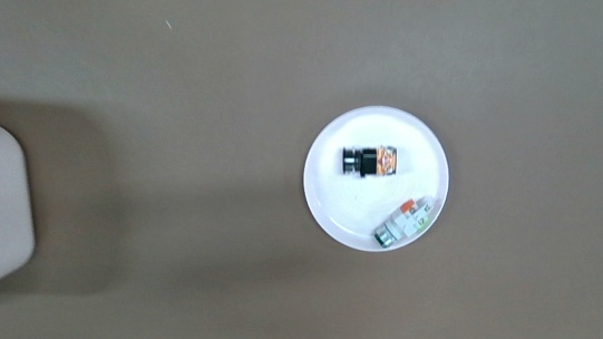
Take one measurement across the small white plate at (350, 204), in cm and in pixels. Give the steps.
Physical span ≈ 18.5 cm
Opposite edges: (325, 230), (427, 128)
Span in the image = √((427 − 325)² + (230 − 128)²) = 144 px
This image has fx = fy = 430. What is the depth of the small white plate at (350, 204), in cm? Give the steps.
Distance from the camera = focal length × physical span / span in the image = 430 × 18.5 / 144 = 55.2 cm
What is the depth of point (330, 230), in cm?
56.6
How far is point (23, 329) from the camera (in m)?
0.60
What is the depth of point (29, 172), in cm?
55.6
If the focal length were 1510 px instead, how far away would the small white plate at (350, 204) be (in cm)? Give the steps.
Distance from the camera = focal length × physical span / span in the image = 1510 × 18.5 / 144 = 194.0 cm
